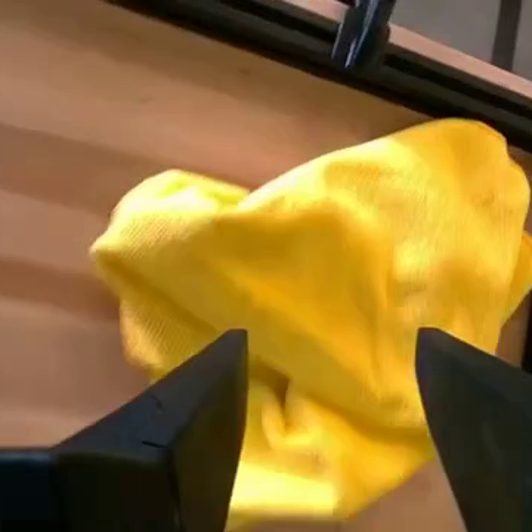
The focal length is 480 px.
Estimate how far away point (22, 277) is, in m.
0.205
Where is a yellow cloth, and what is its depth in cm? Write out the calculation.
Position in the image: (376, 246)
Endpoints: (301, 166), (365, 504)
Apparent size = √((365 - 301)² + (504 - 166)²) = 344 px
True size ≈ 15.3 cm
Depth = focal length × true size / apparent size = 480 × 15.3 / 344 = 21.3 cm
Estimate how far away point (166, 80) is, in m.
0.228
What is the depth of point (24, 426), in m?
0.202
